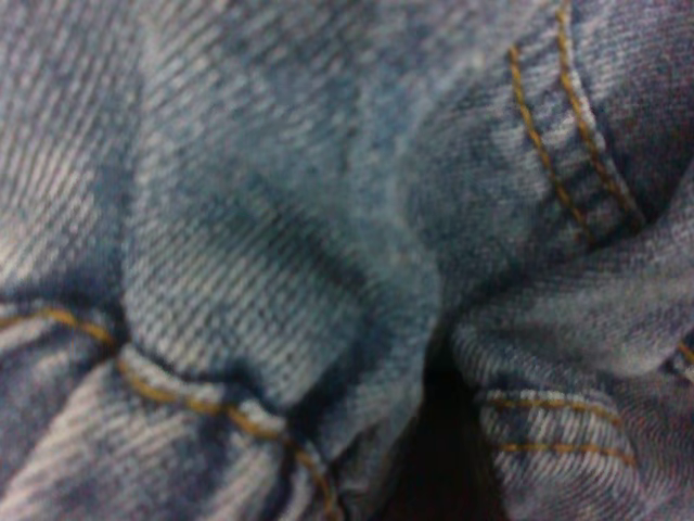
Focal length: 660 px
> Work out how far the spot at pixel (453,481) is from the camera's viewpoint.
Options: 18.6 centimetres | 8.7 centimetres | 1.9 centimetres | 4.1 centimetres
8.7 centimetres
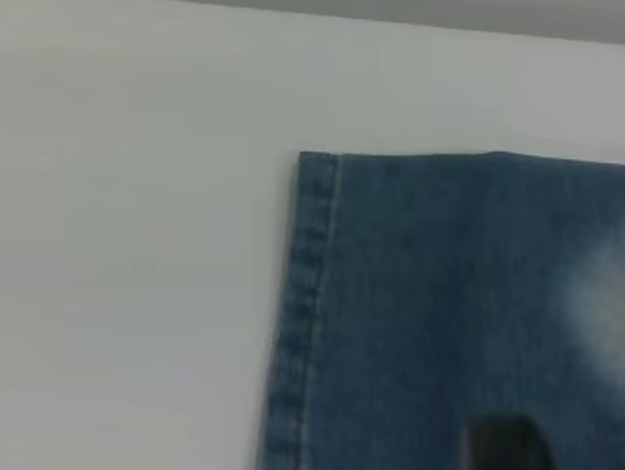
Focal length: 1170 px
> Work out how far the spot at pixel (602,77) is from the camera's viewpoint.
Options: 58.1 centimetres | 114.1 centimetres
58.1 centimetres
